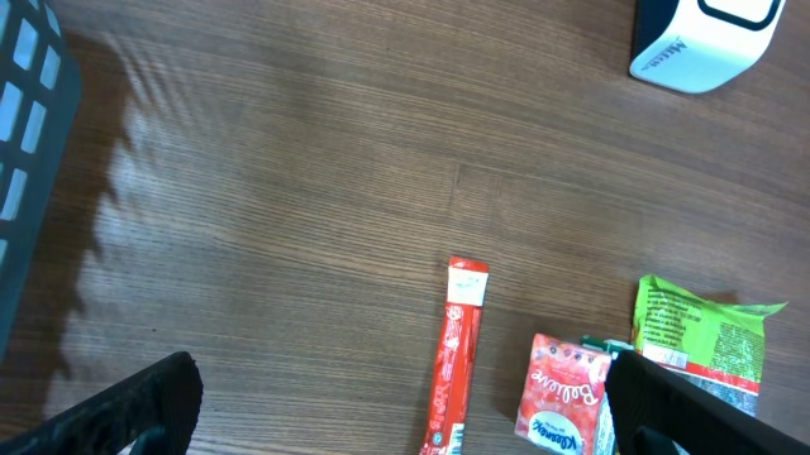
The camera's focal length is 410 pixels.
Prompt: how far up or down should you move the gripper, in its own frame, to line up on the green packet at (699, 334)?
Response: Move 142 millimetres down.

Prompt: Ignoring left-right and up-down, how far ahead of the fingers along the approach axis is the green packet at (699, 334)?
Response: Around 179 millimetres forward.

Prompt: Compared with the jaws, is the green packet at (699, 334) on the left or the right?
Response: Confirmed: right.

